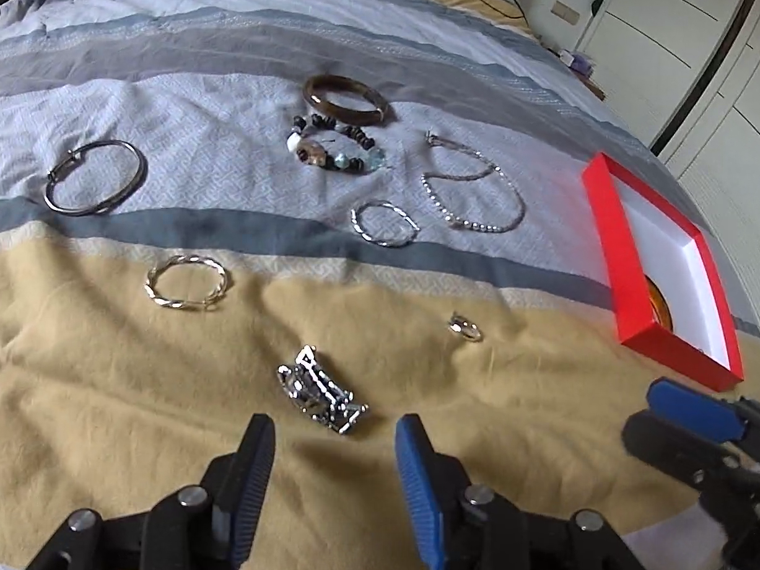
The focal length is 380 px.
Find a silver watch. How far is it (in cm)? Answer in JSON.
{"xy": [323, 391], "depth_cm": 15.4}
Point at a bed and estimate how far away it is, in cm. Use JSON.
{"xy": [32, 378], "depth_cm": 12.6}
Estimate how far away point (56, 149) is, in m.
0.20
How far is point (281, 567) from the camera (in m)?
0.12
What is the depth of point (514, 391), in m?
0.18
